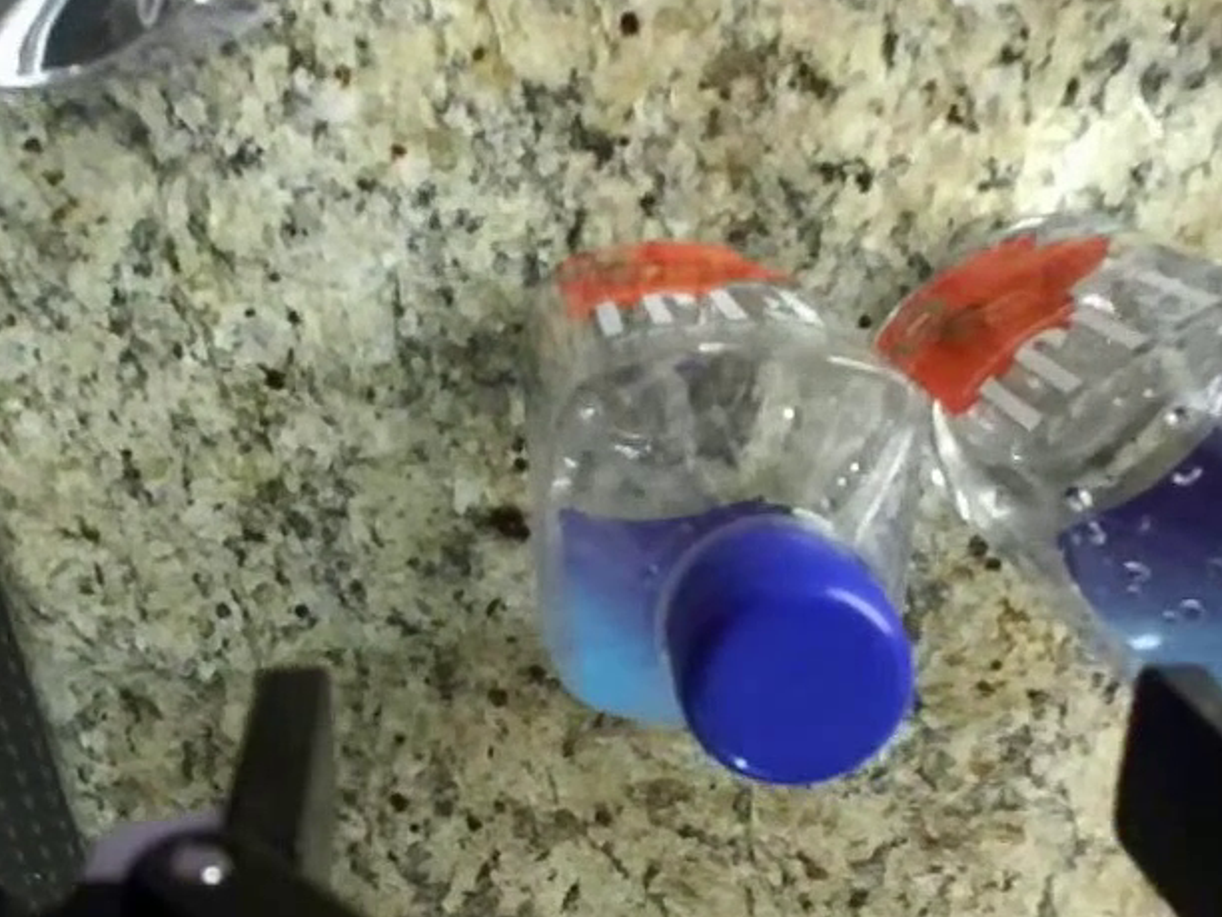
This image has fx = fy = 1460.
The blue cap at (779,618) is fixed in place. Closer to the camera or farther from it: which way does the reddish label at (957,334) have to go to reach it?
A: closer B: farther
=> A
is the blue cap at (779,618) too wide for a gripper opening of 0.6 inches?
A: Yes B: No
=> A
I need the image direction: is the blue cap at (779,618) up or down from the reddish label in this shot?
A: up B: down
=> B
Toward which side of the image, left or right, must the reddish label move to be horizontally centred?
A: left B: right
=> A
